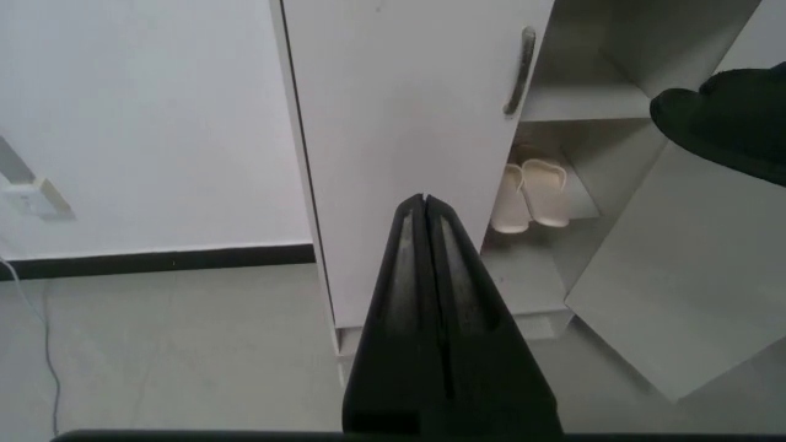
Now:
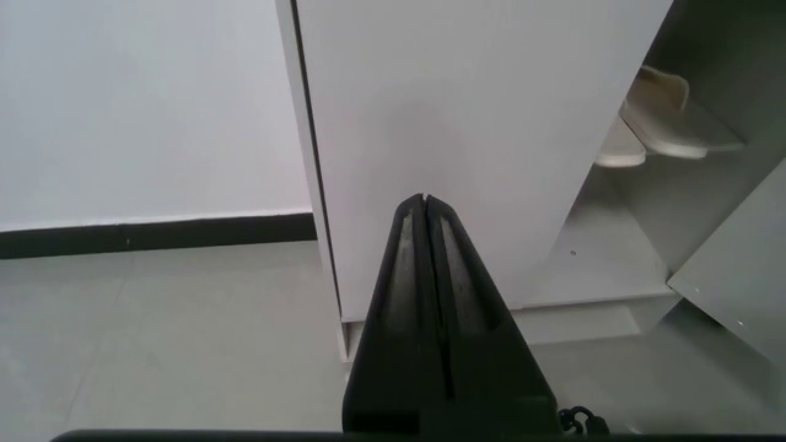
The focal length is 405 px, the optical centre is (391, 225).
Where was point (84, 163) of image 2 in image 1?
[149, 212]
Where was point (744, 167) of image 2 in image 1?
[600, 231]
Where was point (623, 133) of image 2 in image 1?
[520, 206]
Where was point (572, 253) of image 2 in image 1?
[501, 279]
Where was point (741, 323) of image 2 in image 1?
[604, 331]
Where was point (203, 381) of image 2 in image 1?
[236, 369]
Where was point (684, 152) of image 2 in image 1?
[552, 223]
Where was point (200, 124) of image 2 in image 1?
[235, 186]
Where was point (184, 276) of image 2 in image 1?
[217, 291]
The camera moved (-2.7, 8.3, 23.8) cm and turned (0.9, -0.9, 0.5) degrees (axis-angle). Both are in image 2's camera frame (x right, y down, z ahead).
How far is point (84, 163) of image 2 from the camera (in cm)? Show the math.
Same point in image 1: (149, 212)
Lens distortion: small
Without the rotation = (149, 212) rotated by (-0.9, 0.9, -0.5) degrees = (158, 221)
Disparity in x = 158 - 84 = 74 px
Pixels from centre = 158 - 391 = -233 px
Depth = (focal length · move right - pixels from centre · move ahead) / disparity = (405 · (-2.7) - (-233) · 23.8) / 74 = (-1093.5 - (-5545.4)) / 74 = 4451.9 / 74 = 60.2 cm
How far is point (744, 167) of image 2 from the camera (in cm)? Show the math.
Same point in image 1: (600, 231)
Lens distortion: small
Without the rotation = (600, 231) rotated by (-0.9, 0.9, -0.5) degrees = (608, 236)
Disparity in x = 608 - 744 = -136 px
Pixels from centre = 608 - 391 = 217 px
Depth = (focal length · move right - pixels from centre · move ahead) / disparity = (405 · (-2.7) - 217 · 23.8) / (-136) = (-1093.5 - 5164.6) / (-136) = -6258.1 / (-136) = 46.0 cm
